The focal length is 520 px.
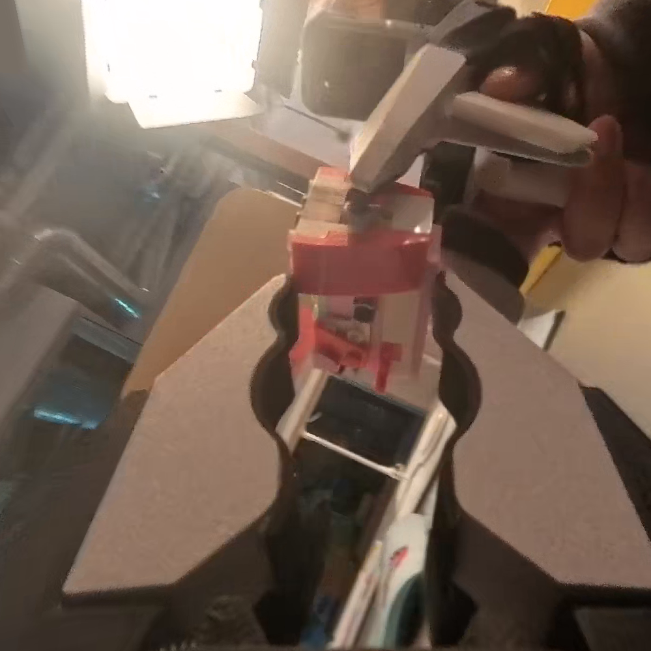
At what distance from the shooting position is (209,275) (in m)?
0.67

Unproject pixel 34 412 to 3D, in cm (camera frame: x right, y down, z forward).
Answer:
(-203.2, 61.8, 390.2)

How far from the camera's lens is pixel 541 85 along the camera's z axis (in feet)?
0.51

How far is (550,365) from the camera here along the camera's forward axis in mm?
96

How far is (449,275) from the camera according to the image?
0.13m

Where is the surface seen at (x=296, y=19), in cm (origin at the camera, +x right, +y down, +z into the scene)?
(-4.3, -52.0, 90.8)

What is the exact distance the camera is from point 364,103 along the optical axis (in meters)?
0.26

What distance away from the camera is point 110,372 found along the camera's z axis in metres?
4.73

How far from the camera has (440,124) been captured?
0.461 ft

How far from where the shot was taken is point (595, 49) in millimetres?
182

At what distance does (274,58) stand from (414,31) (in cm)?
80.9

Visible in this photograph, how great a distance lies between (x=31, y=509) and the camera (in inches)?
2.94

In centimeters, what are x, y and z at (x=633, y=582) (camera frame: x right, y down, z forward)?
(3.8, 3.1, 6.0)
